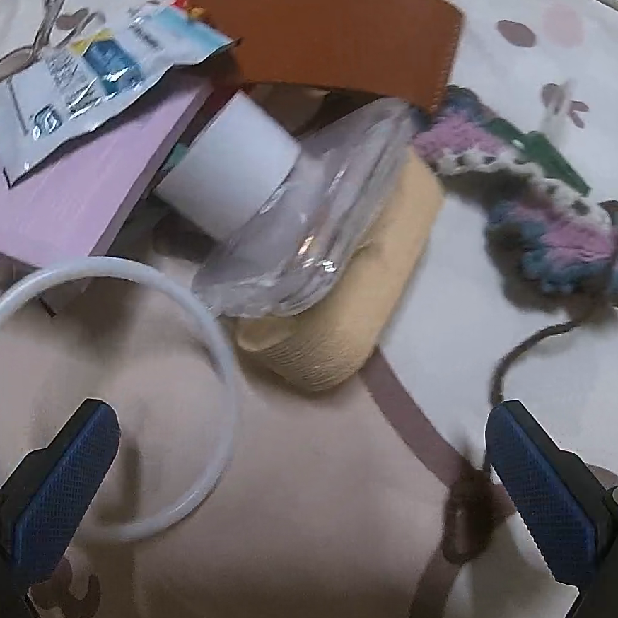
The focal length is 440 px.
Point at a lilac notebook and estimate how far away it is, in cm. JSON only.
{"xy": [75, 189], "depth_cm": 11.7}
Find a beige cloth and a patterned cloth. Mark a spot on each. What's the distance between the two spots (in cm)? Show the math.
Beige cloth: pixel (344, 330), depth ≈ 11.9 cm
Patterned cloth: pixel (287, 500), depth ≈ 11.5 cm
Gap across the image ≈ 5.2 cm
Depth gap = 11.9 - 11.5 = 0.4 cm
Distance = √(gap across the image² + depth gap²) = √(5.2² + 0.4²) = 5.2 cm
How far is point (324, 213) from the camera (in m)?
0.120
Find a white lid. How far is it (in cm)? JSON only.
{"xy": [235, 167], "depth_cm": 12.6}
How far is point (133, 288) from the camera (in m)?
0.136
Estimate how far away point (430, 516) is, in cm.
11.2
